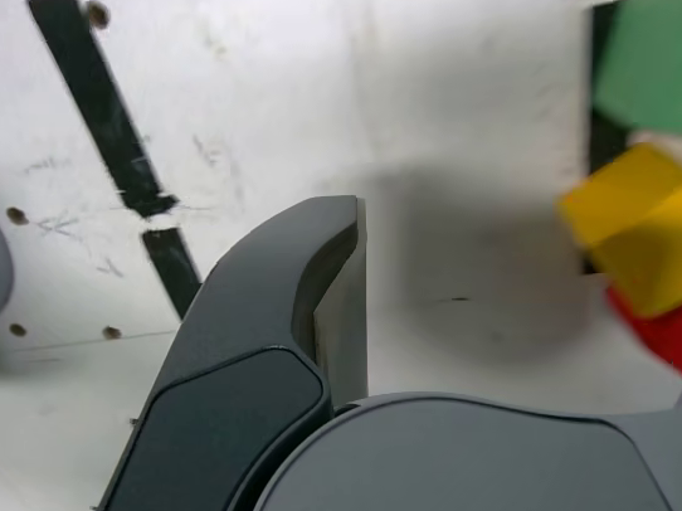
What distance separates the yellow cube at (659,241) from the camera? About 6.1 in
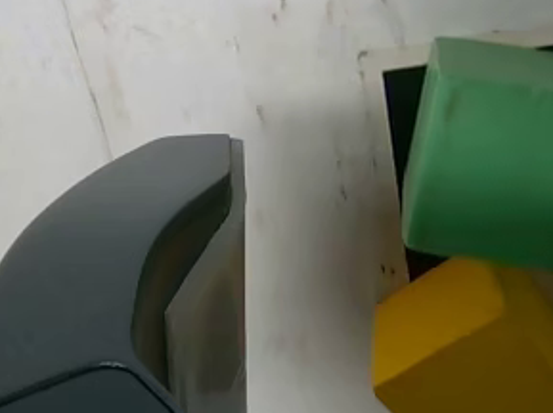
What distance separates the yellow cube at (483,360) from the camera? About 7.0 in
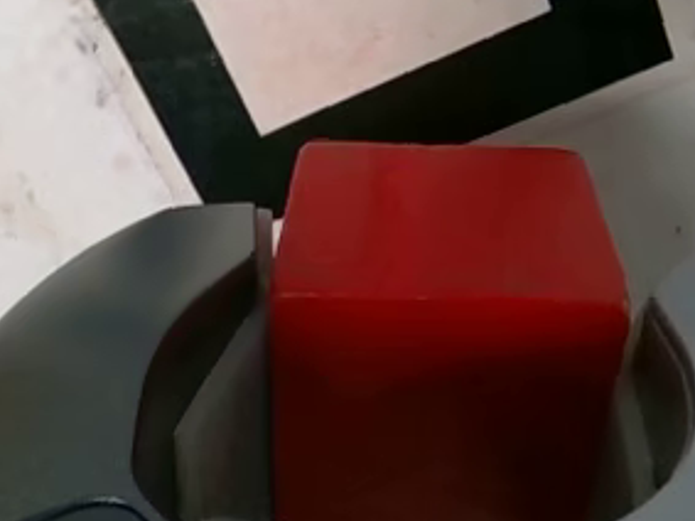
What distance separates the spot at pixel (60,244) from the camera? About 8.3 in
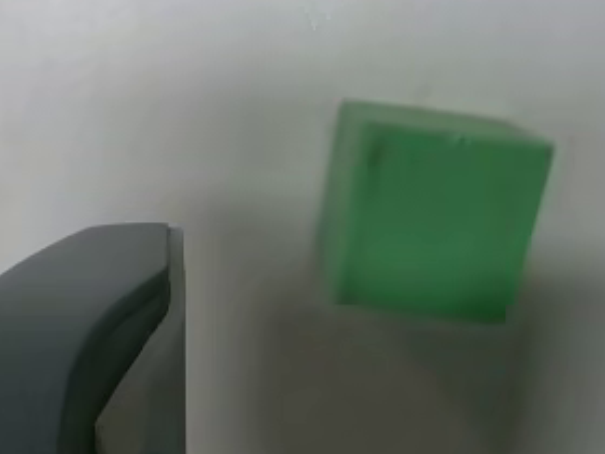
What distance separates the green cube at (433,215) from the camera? About 7.5 in
